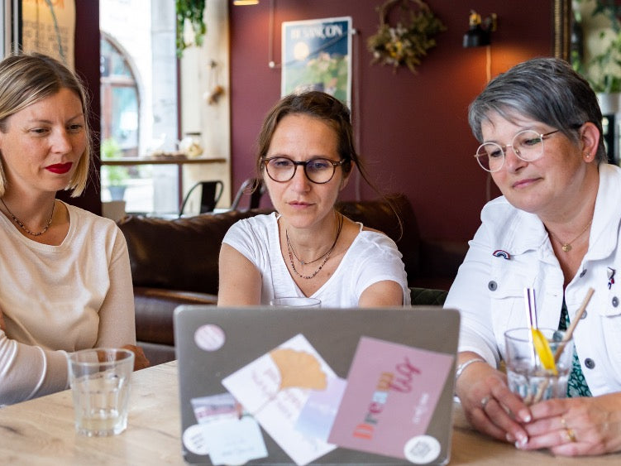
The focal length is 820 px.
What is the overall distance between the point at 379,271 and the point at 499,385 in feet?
1.85

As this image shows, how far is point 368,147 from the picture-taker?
6.55 m

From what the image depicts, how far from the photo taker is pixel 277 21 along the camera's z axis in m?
6.87

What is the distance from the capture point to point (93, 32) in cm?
395

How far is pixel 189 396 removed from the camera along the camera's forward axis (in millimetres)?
1036

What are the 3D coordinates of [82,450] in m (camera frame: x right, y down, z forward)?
(-0.32, 0.31, 1.16)

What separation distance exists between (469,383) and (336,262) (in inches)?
23.3

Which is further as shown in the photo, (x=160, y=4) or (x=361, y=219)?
(x=160, y=4)

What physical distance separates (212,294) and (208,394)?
242 centimetres

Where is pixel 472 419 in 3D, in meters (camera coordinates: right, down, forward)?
(0.25, 0.28, 1.25)

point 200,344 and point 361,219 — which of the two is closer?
point 200,344

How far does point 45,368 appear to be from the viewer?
1.71 m

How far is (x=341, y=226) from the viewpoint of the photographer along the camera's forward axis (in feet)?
6.37

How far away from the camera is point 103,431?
122 cm

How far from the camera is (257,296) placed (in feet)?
6.08

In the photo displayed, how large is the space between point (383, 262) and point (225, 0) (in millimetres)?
5756

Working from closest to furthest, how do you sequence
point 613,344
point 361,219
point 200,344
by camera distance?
1. point 200,344
2. point 613,344
3. point 361,219

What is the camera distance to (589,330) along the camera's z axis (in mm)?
1567

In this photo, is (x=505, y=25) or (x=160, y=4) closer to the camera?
(x=505, y=25)

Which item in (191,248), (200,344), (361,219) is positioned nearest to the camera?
(200,344)

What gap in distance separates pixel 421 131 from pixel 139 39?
2.71 m

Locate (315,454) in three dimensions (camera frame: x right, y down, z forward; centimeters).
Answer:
(1, 28, 104)

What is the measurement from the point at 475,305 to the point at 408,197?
477 centimetres
